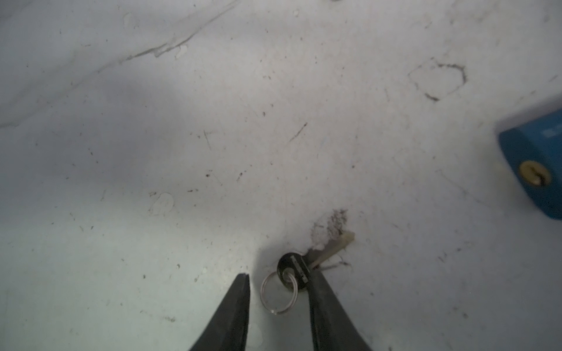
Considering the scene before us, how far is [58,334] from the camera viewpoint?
127 millimetres

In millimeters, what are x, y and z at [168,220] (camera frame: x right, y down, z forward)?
(-66, 28, 119)

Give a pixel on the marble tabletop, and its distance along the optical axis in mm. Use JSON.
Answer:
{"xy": [182, 152], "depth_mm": 122}

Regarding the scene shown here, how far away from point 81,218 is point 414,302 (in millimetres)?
201

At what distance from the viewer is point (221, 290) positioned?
10.8cm

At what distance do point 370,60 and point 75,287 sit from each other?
0.723ft

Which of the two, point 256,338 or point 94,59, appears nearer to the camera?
point 256,338

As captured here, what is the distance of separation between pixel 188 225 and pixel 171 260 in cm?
2.2

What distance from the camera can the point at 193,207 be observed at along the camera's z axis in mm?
116

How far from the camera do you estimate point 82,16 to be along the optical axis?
0.152 meters

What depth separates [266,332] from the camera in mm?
101

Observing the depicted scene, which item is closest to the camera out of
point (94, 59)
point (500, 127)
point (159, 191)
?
point (500, 127)

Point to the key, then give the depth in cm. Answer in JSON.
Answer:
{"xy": [293, 269], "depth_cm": 10.0}

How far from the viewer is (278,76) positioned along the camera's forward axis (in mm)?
114

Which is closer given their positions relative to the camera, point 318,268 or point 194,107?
point 318,268

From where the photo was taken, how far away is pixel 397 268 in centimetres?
9.2

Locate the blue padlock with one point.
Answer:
(535, 170)

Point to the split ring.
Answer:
(262,292)

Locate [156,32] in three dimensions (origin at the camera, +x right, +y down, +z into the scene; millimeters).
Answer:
(-84, -89, 136)

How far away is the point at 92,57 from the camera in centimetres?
14.6

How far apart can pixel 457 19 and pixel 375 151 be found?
74 mm
